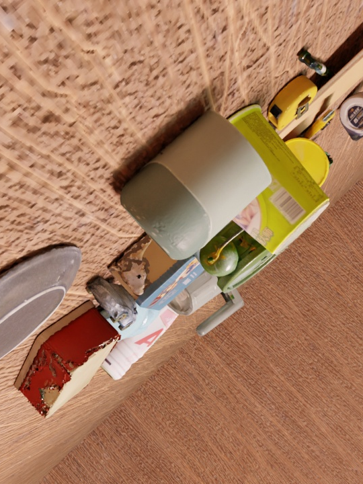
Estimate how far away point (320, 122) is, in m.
0.821
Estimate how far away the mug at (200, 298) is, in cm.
99.3
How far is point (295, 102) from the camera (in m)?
0.650
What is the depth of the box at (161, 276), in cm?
76.7
